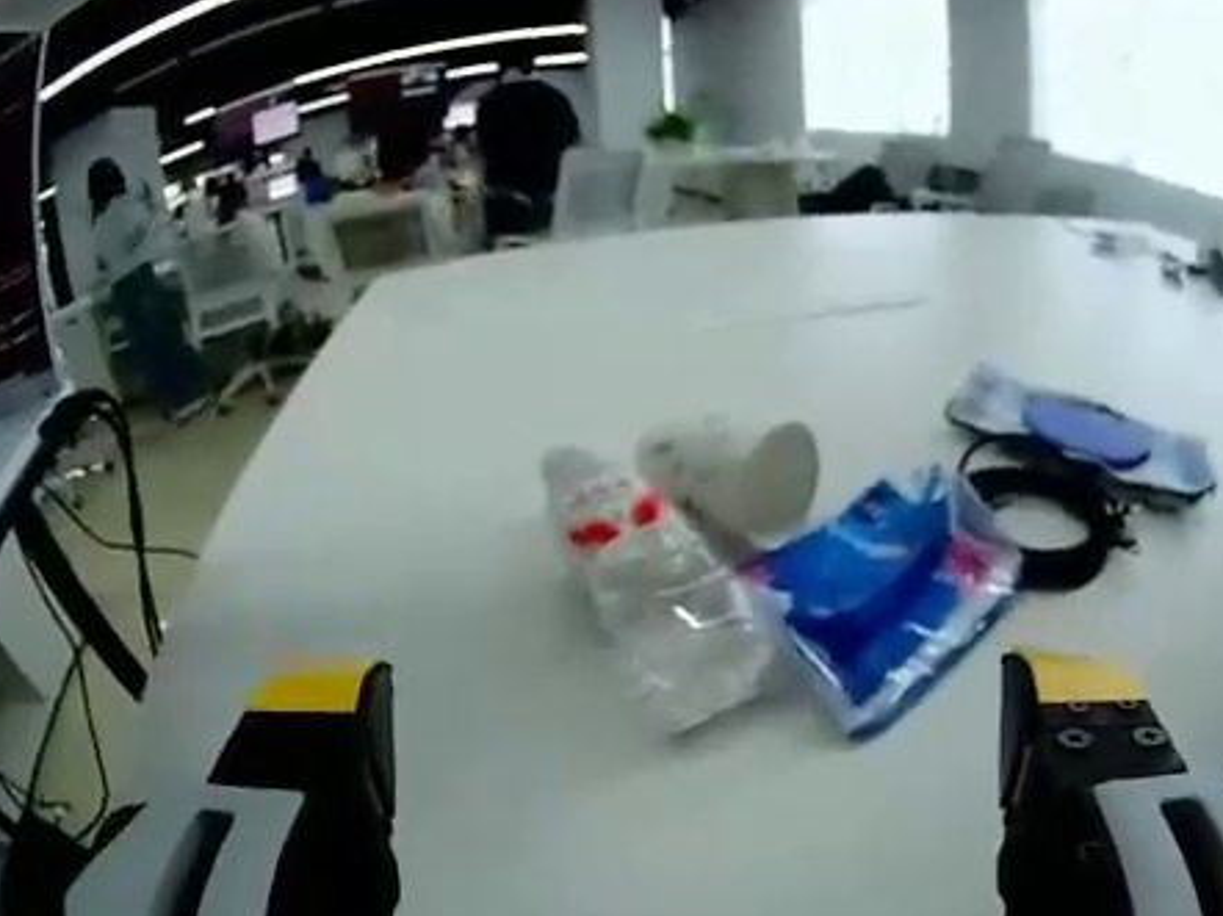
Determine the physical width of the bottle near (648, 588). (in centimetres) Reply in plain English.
To grasp the bottle near (648, 588), the gripper must open about 5.5 cm.
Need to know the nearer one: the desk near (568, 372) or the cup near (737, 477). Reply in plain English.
Weighing the desk near (568, 372) against the cup near (737, 477) for camera distance, the nearer is the cup.
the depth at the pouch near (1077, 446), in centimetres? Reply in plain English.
The pouch near (1077, 446) appears at a camera distance of 34.3 cm.
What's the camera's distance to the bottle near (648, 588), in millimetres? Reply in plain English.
In camera coordinates, the bottle near (648, 588) has a depth of 231 mm.
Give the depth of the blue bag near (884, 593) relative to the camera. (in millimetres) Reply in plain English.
Seen from the camera, the blue bag near (884, 593) lies at a depth of 243 mm.
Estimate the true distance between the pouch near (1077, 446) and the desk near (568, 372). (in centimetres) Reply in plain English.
The pouch near (1077, 446) and the desk near (568, 372) sit about 43.2 cm from each other.
